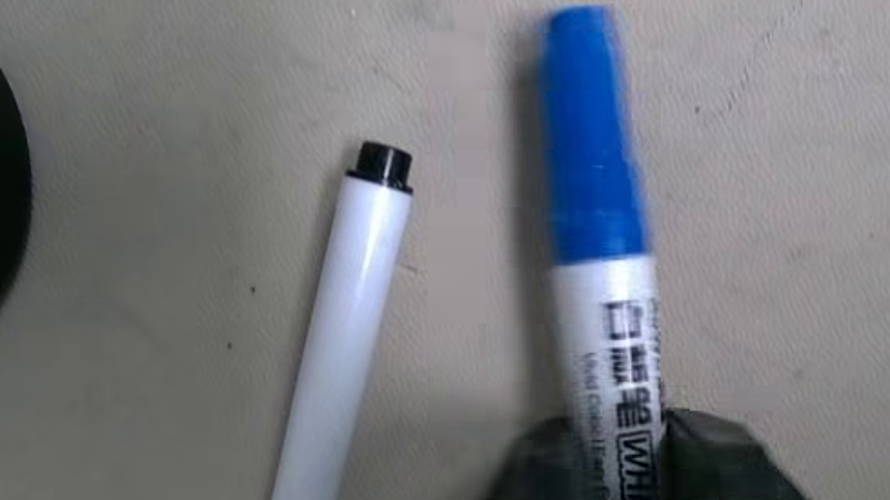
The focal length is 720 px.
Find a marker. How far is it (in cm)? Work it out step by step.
Pixel: (603, 275)
Opposite edges: (569, 406), (660, 395)
Apparent size = sqrt((660 - 569)^2 + (406 - 395)^2) = 92 px
Real size: about 1.2 cm
Distance = focal length * real size / apparent size = 720 * 1.2 / 92 = 9.4 cm
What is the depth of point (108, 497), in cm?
10.9
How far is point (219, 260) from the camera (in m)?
0.103
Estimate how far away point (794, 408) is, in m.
0.111
